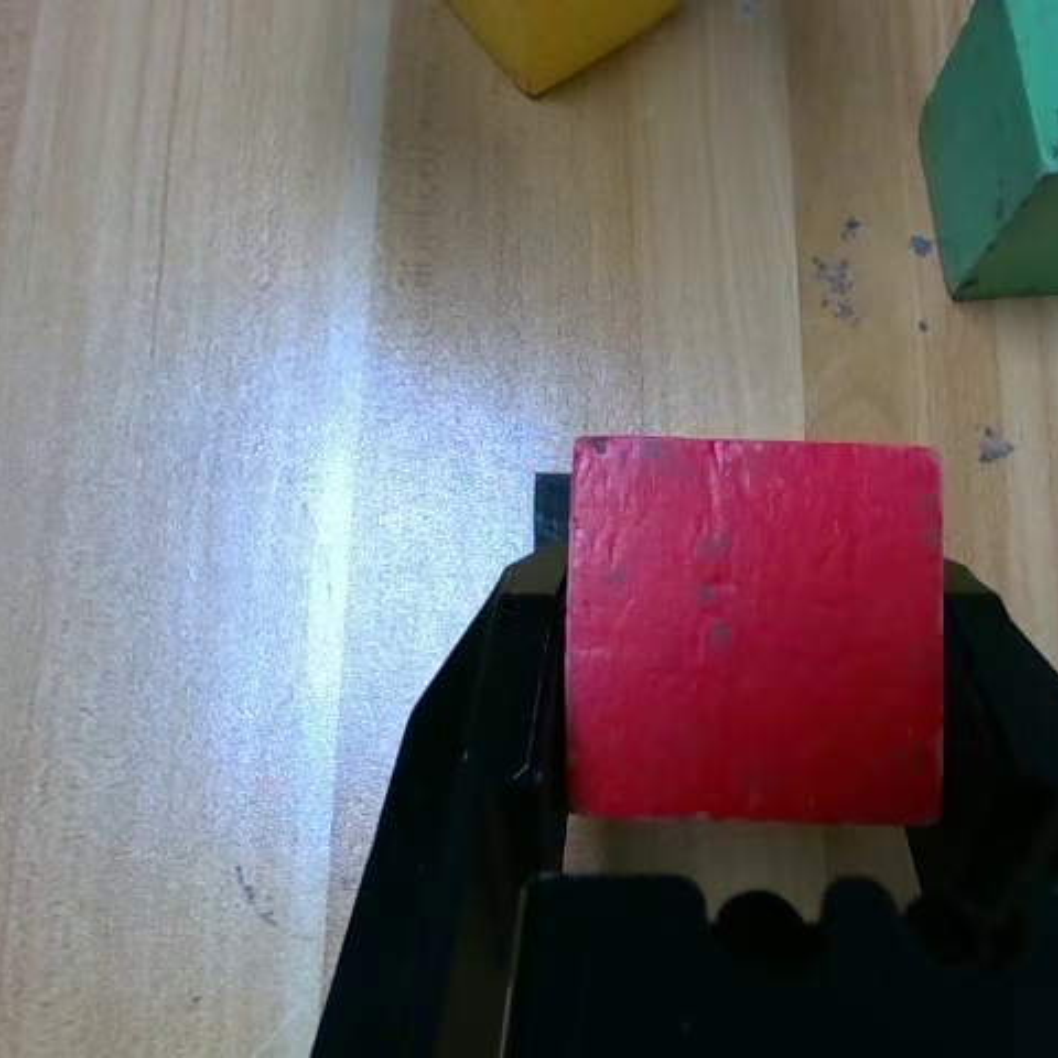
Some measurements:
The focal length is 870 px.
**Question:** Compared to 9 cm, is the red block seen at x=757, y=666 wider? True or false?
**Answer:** false

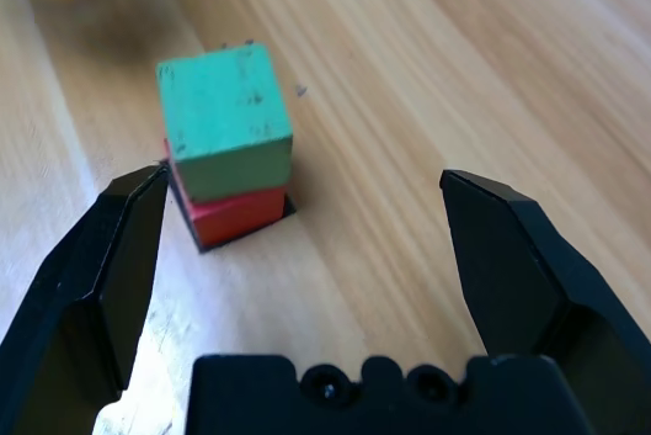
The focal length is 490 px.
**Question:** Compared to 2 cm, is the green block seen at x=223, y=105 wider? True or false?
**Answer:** true

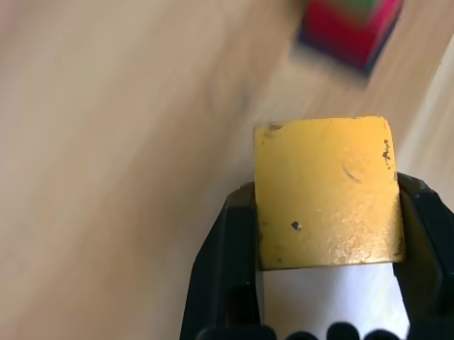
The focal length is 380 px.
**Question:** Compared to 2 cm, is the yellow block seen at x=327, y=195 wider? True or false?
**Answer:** true

